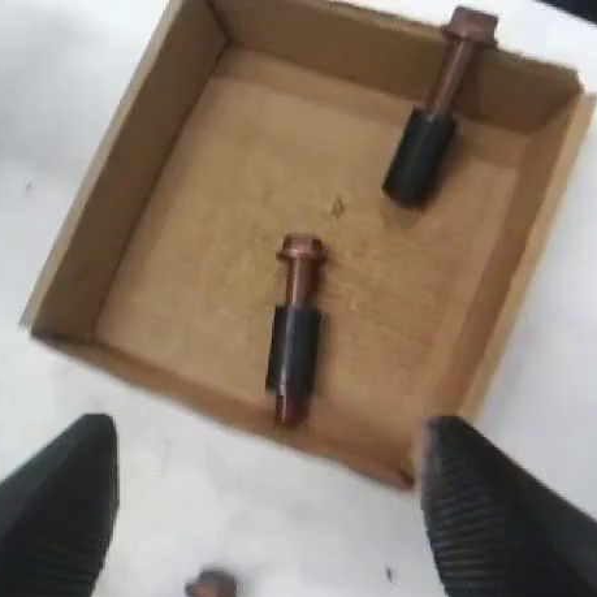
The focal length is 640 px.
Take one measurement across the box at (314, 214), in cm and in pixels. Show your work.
Actual size: about 15.7 cm
Edges: (107, 134), (522, 294)
Size in pixels = sqrt((522 - 107)^2 + (294 - 134)^2) = 445 px
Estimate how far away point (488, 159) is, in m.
0.261
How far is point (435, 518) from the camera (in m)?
0.113
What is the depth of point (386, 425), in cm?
24.5
